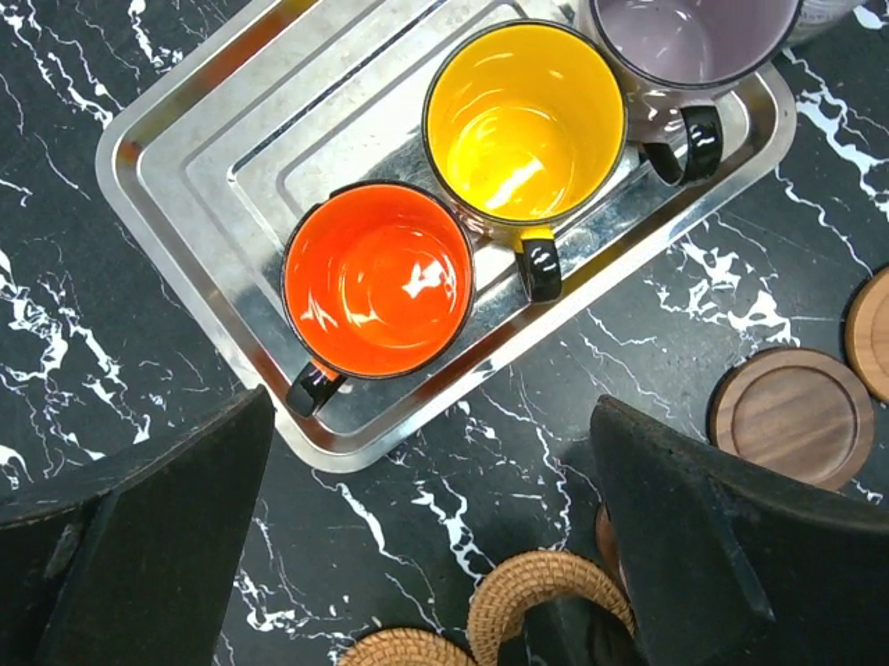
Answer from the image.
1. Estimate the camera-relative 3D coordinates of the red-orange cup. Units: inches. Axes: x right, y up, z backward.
[-1.2, 1.3, -12.0]
